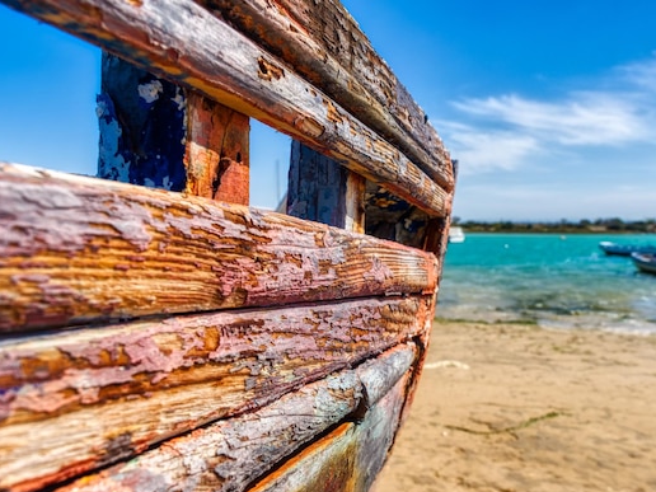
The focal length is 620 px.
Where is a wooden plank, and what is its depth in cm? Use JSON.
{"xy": [218, 151], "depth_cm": 98.6}
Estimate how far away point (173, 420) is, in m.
0.853
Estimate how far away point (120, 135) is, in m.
0.992
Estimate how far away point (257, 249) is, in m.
0.955
